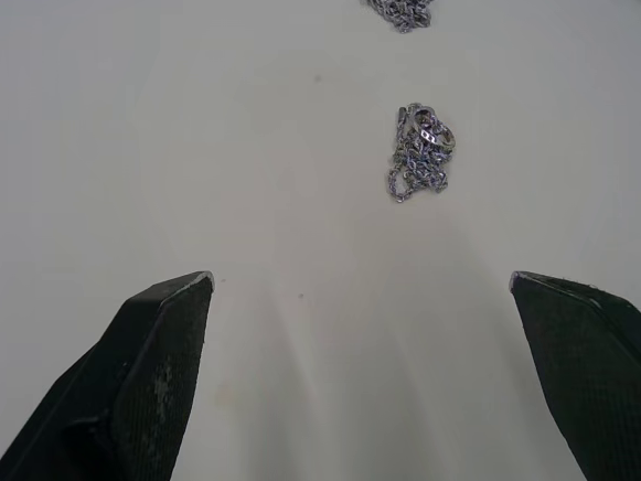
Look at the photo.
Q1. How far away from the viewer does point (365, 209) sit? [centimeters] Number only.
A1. 17.3

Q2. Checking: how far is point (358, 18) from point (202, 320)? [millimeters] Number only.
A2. 193

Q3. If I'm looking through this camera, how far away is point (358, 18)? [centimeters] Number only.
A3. 22.6

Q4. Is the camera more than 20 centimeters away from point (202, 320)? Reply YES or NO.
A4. NO

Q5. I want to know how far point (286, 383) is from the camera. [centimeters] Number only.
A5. 14.4

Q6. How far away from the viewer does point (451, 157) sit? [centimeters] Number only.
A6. 18.2

